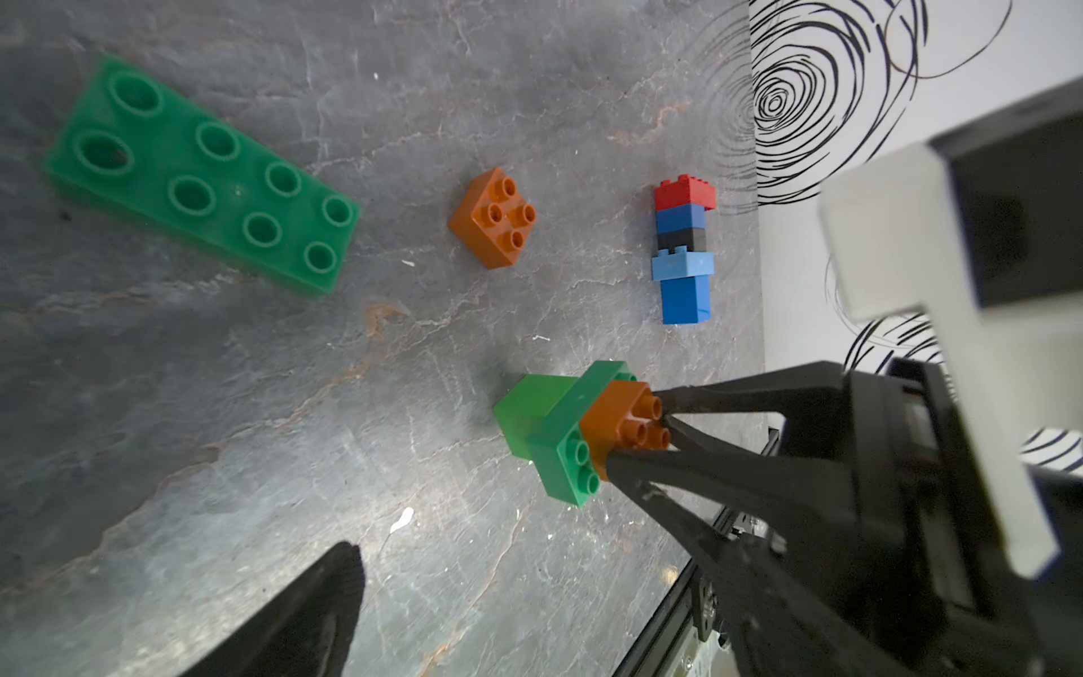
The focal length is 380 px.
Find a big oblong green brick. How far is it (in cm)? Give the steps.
Pixel: (144, 156)
Edge pixels: (181, 237), (241, 133)
Apparent span = √((241 − 181)² + (237 − 133)²) = 120 px
Real span ≈ 3.1 cm
Depth = focal length × real span / apparent span = 380 × 3.1 / 120 = 9.8 cm
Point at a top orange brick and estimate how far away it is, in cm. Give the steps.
Pixel: (494, 217)
Edge pixels: (468, 246), (521, 196)
Apparent span = √((521 − 468)² + (246 − 196)²) = 73 px
Real span ≈ 3.6 cm
Depth = focal length × real span / apparent span = 380 × 3.6 / 73 = 18.7 cm
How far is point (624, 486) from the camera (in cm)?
15.4
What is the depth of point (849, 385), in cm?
13.3
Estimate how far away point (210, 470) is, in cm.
11.8
